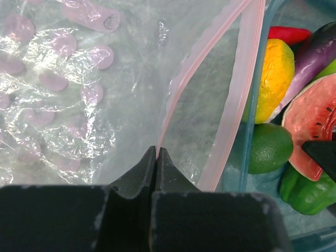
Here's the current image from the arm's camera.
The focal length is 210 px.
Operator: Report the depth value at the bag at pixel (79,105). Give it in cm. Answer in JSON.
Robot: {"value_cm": 23.0}
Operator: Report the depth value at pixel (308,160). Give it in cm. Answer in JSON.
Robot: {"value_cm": 28.6}
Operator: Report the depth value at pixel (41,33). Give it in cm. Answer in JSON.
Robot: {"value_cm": 20.9}
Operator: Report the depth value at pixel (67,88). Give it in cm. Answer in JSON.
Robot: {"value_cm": 22.3}
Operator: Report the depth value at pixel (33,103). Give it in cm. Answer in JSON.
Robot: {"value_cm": 21.4}
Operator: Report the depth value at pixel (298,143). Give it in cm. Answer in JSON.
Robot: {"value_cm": 29.2}
